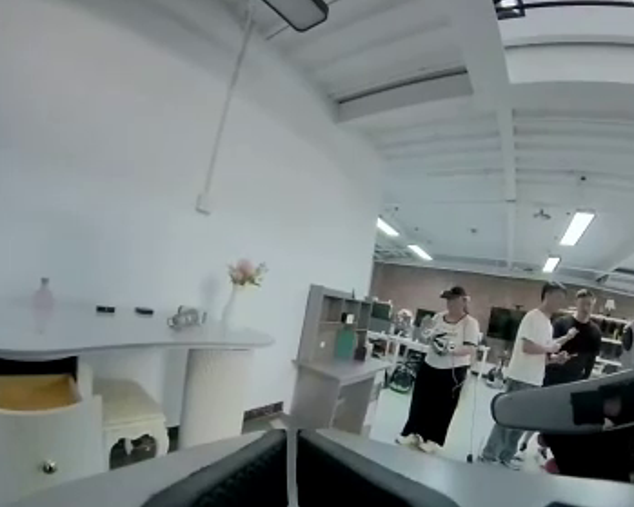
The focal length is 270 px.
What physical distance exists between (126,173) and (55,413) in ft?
3.413

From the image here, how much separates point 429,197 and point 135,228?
141.14 inches

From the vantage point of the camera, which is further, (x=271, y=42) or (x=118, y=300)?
(x=271, y=42)

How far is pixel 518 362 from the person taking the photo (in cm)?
184.4

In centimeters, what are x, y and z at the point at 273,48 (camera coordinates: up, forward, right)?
(140.9, 168.0, -25.9)

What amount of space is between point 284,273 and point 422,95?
157.0 cm

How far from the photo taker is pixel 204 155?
134.8 centimetres

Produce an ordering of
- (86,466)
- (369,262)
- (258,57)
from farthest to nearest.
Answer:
(369,262) → (258,57) → (86,466)

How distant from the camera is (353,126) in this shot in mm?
2398

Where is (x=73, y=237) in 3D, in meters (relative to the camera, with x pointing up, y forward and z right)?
(0.100, 0.868, -0.967)

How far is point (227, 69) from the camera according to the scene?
4.675 ft

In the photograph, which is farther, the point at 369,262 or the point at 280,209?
the point at 369,262

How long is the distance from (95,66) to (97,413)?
135.7cm

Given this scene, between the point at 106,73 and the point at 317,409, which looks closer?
the point at 106,73

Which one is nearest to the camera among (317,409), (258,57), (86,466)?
(86,466)

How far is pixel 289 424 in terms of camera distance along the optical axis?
5.587 ft

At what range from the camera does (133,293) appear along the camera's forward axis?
1.069m

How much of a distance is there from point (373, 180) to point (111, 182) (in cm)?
235.6

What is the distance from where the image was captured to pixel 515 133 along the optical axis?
2.072 meters

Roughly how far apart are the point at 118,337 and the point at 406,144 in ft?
9.335

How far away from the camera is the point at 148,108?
1.094 metres

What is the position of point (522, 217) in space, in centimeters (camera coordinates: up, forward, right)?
(54.7, 328.5, 270.3)

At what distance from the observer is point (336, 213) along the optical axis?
2315 mm
